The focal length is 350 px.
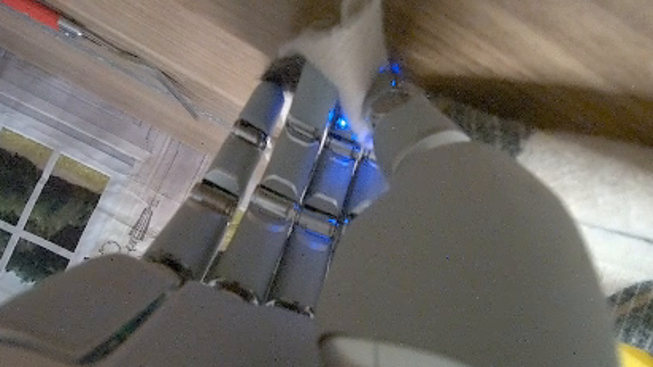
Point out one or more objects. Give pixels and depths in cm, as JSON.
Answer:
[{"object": "red-handled fork", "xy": [43, 11], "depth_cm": 24.8}]

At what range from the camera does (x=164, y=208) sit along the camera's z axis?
565mm

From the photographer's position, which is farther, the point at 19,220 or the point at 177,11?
the point at 19,220

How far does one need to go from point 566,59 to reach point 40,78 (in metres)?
0.694

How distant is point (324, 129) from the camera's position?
0.434 feet

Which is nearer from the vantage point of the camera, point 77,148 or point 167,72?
point 167,72

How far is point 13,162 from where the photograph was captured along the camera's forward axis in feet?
1.769

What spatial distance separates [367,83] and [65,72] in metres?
0.496

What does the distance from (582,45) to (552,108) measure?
0.029m

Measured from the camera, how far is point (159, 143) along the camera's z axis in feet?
1.892

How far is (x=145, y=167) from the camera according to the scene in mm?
569

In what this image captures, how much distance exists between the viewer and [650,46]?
80mm

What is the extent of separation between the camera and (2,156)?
537mm

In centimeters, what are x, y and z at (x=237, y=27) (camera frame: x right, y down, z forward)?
(-3.8, -6.0, 15.4)

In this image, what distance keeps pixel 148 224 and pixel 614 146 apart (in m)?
0.587

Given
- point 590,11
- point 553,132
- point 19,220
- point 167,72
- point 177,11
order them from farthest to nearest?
1. point 19,220
2. point 167,72
3. point 177,11
4. point 553,132
5. point 590,11

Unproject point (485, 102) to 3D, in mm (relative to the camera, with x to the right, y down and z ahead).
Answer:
(54, -25, 124)

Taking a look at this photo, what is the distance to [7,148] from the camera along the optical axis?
1.769 ft
